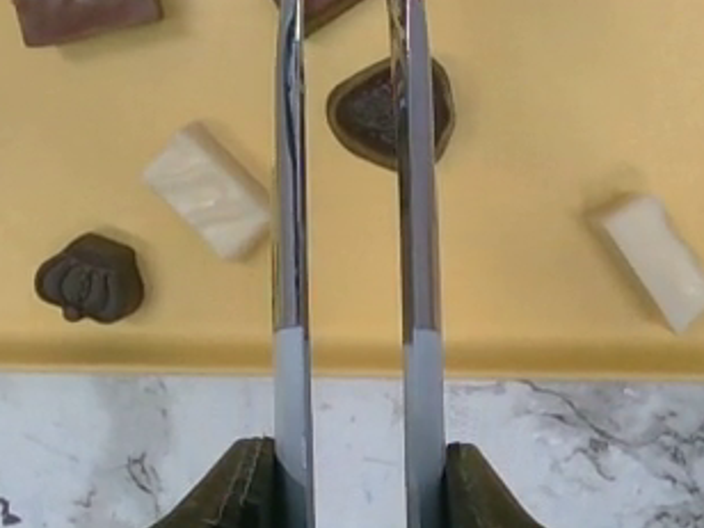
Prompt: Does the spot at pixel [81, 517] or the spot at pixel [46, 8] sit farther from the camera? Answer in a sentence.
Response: Looking at the spot at pixel [81, 517] and the spot at pixel [46, 8], the one further back is the spot at pixel [81, 517].

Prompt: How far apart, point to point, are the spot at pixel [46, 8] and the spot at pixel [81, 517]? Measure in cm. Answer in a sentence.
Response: A straight line from the spot at pixel [46, 8] to the spot at pixel [81, 517] would be 15.0 centimeters long.

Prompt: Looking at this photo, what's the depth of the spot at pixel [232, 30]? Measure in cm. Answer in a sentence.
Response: Along the camera's viewing axis, the spot at pixel [232, 30] is 24.8 centimeters out.

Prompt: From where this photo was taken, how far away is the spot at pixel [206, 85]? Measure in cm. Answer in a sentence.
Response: The distance from the camera to the spot at pixel [206, 85] comes out to 25.1 centimeters.

